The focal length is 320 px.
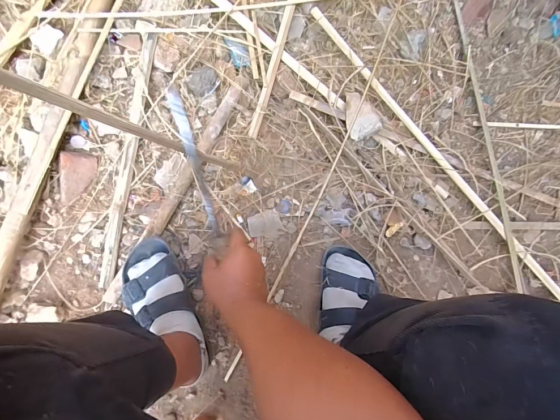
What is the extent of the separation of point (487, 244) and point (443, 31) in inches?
17.60

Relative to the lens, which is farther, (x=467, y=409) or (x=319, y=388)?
(x=319, y=388)

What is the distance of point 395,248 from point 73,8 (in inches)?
31.43

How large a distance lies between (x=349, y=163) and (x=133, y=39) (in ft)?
1.64

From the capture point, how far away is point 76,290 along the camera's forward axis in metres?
0.62

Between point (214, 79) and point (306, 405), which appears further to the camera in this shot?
point (214, 79)

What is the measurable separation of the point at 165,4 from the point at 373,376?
0.73 metres

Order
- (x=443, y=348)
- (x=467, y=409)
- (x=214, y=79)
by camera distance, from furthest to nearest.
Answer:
1. (x=214, y=79)
2. (x=443, y=348)
3. (x=467, y=409)

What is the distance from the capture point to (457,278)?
614 mm

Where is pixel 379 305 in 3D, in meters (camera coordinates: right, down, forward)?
(0.147, 0.142, 0.475)

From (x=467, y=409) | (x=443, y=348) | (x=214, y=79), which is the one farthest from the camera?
(x=214, y=79)

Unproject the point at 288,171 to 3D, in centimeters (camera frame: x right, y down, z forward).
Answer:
(1.7, -7.8, 64.5)

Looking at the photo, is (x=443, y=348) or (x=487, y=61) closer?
(x=443, y=348)

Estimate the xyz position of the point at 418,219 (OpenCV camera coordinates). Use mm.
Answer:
(268, 18, 621)

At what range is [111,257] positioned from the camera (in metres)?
0.61

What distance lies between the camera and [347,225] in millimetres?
635

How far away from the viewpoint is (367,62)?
2.178 feet

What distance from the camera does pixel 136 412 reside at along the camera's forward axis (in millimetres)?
300

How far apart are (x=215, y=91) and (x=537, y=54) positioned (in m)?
0.66

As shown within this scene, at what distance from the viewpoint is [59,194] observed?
618mm

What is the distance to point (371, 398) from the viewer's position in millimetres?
232

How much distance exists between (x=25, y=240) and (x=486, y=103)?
0.95 metres

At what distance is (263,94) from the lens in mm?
623
